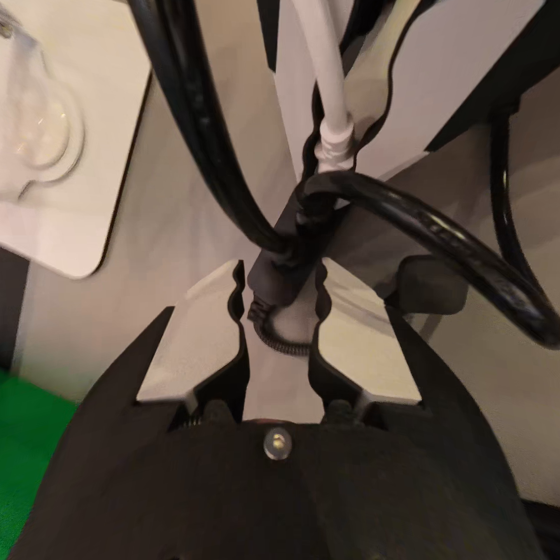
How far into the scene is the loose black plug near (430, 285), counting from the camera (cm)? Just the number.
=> 12.9
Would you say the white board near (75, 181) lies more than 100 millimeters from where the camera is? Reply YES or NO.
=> YES
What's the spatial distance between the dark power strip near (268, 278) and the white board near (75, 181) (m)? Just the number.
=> 0.205
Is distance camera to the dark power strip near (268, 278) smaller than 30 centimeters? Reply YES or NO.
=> YES
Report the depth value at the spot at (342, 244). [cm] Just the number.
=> 17.8
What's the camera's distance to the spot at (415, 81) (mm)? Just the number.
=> 73
